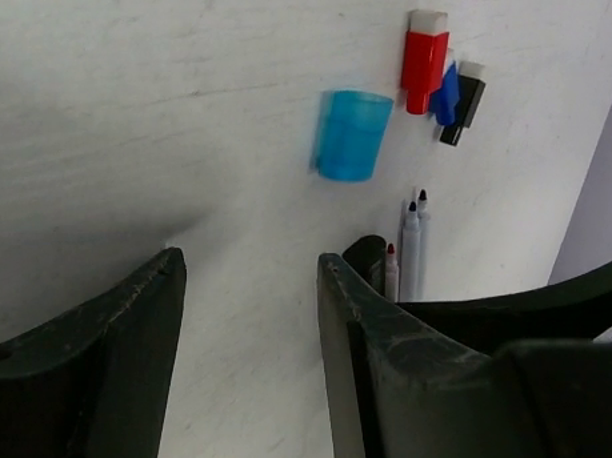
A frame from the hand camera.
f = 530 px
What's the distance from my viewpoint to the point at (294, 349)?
Its depth is about 0.236 m.
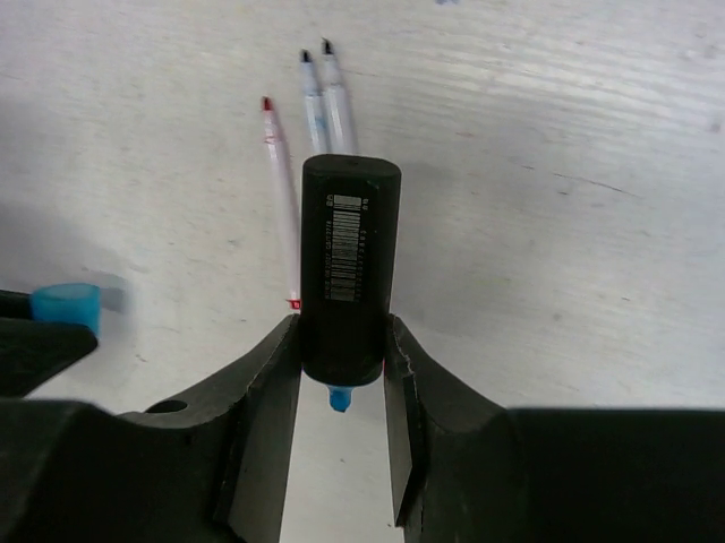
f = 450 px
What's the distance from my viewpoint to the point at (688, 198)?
Its depth is about 0.148 m.
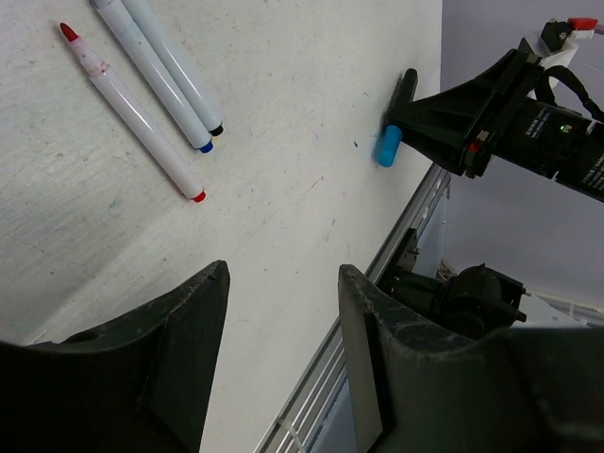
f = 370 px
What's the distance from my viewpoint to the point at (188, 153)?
Its depth is about 0.181 m.
